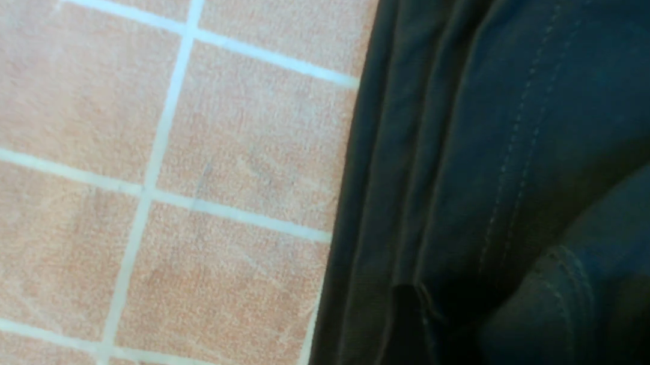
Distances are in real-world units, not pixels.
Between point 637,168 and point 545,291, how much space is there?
3.9 cm

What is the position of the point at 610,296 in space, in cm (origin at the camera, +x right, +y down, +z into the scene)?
(6.4, 2.5, 11.9)

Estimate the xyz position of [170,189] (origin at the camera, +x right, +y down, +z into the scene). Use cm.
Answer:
(-3.7, 0.2, 13.3)

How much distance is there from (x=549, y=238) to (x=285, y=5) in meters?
0.085

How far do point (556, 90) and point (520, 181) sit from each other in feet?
0.076

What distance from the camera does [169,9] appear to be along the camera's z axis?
0.427ft

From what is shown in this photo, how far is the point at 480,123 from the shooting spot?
0.129 meters

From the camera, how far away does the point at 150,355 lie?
135 millimetres

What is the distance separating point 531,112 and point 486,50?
1.8 cm

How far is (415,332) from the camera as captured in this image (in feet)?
0.310

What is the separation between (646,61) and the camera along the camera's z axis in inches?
5.05

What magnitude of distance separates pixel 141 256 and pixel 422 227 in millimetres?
69

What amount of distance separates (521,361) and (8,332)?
120 millimetres

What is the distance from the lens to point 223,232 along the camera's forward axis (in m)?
0.135

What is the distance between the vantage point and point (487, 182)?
0.426ft

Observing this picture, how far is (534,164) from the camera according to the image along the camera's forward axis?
130 mm

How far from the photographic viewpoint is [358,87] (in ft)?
0.447

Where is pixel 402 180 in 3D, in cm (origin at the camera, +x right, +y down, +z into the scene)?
(1.9, -0.1, 13.3)
